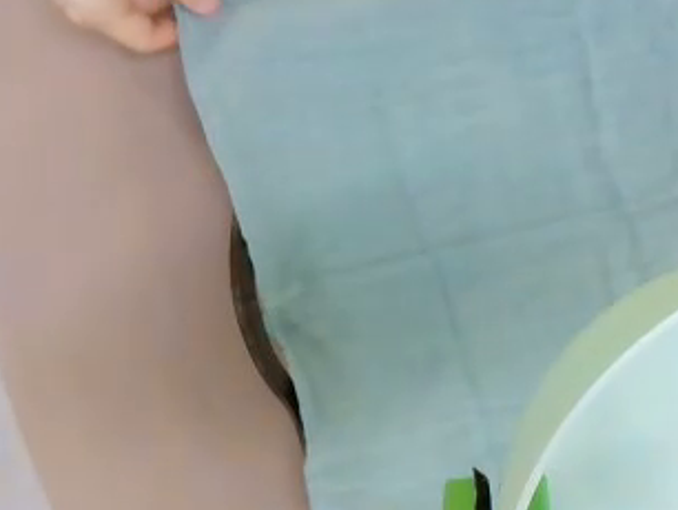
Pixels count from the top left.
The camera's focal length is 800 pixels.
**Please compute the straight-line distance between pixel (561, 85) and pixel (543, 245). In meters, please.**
roughly 0.086 m

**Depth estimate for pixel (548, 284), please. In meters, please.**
roughly 0.408 m

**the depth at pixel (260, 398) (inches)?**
roughly 17.1 in

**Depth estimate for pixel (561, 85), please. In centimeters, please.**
roughly 40.8 cm

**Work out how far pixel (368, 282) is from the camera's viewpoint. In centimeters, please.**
roughly 41.5 cm

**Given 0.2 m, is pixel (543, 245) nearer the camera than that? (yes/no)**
no

